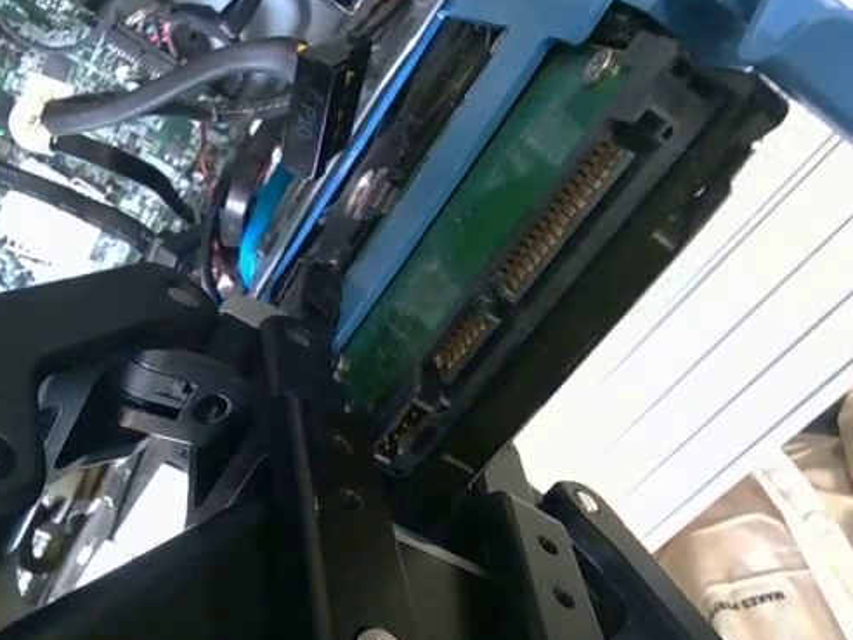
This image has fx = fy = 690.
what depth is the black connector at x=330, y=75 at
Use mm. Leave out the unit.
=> 112
